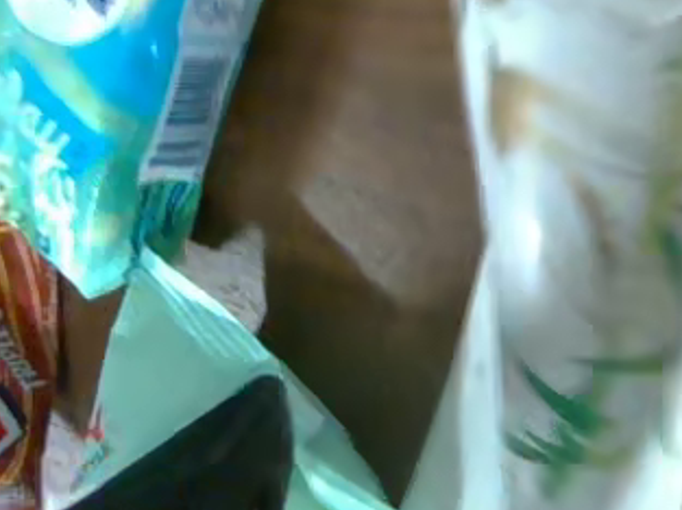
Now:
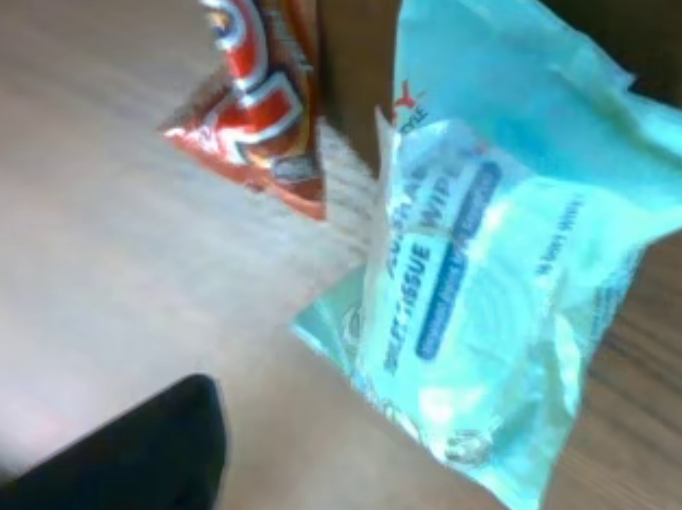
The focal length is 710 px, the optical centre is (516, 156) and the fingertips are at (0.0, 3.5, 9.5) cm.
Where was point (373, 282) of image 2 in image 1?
out of view
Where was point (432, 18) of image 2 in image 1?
[144, 336]
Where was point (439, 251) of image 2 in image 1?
out of view
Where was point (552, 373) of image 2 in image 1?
out of view
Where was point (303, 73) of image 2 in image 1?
[29, 390]
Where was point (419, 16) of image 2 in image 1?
[131, 334]
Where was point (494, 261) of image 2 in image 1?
out of view
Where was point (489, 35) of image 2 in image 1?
[196, 357]
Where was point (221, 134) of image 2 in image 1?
out of view
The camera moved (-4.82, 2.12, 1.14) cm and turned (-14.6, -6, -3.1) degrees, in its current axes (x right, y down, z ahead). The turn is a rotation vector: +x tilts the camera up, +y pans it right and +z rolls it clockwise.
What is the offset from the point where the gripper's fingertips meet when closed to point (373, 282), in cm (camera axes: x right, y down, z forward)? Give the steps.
Same point in image 1: out of view, so can't triangulate
Estimated depth ≈ 15.2 cm
Right of the camera = (x − centre x) × depth / focal length = (373 − 516) × 15.2 / 710 = -3.1 cm
Down from the camera = (y − centre y) × depth / focal length = (282 − 156) × 15.2 / 710 = 2.7 cm
From the fingertips = (right, down, depth) − fingertips = (-3.1, 2.7, 15.2) − (0.0, 3.5, 9.5) = (-3.1, -0.8, 5.7) cm
Between the fingers? no
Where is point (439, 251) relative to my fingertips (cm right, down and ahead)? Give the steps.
Same point in image 1: out of view, so can't triangulate
Estimated depth ≈ 13.5 cm
Right of the camera = (x − centre x) × depth / focal length = (439 − 516) × 13.5 / 710 = -1.5 cm
Down from the camera = (y − centre y) × depth / focal length = (251 − 156) × 13.5 / 710 = 1.8 cm
From the fingertips = (right, down, depth) − fingertips = (-1.5, 1.8, 13.5) − (0.0, 3.5, 9.5) = (-1.5, -1.7, 4.0) cm
Between the fingers? no
